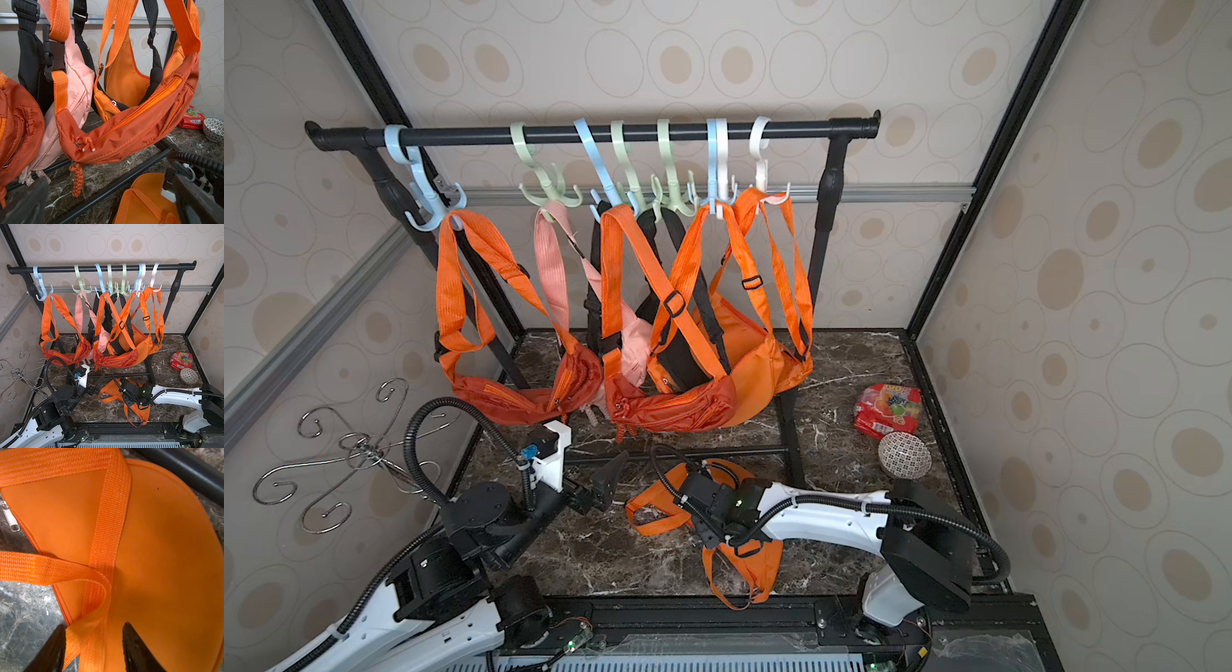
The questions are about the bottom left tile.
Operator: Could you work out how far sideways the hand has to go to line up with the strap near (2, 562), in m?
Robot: 0.075 m to the left
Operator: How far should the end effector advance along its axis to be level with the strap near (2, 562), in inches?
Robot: Approx. 1.0 in
